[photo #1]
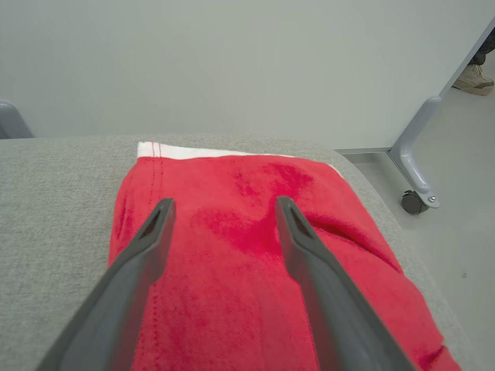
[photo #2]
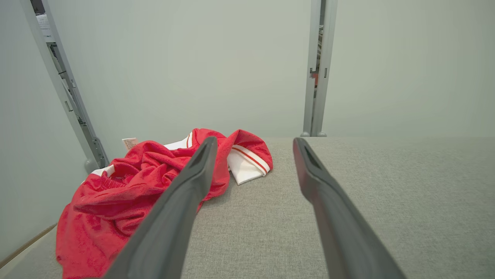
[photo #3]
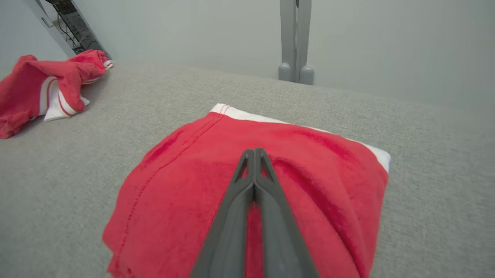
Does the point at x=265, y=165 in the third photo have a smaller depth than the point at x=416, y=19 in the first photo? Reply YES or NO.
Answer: YES
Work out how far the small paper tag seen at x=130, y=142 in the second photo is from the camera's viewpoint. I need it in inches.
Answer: 13.4 inches
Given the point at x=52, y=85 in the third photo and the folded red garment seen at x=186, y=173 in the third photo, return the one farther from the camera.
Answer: the point at x=52, y=85 in the third photo
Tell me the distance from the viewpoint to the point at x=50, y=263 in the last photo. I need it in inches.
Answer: 5.7 inches
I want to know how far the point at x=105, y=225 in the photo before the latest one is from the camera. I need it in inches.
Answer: 8.4 inches
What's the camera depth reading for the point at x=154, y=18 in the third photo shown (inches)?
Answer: 27.2 inches
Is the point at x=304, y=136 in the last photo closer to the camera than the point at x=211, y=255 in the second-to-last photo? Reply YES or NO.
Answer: YES
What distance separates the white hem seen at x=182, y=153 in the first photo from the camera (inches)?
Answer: 8.2 inches
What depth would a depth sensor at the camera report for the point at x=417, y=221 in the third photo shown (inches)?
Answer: 5.1 inches
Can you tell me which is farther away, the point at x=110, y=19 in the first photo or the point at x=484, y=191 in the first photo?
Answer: the point at x=484, y=191 in the first photo
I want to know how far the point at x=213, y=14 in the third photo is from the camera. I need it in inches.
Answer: 22.6 inches
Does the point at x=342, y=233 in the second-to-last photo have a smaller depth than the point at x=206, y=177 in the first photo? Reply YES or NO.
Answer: YES
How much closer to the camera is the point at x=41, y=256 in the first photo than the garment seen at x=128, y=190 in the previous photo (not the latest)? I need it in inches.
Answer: 2.3 inches
